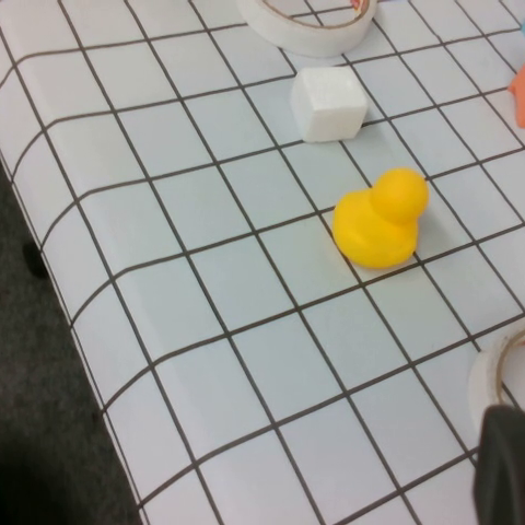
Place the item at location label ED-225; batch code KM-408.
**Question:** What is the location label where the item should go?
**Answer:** ED-225

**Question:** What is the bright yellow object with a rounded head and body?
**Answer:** It is a toy duck.

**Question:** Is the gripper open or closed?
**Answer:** I can't tell, because only one dark part that may be the gripper is visible at the edge.

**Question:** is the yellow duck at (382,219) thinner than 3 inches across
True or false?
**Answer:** True.

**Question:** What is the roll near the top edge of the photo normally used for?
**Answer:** Sticking things together

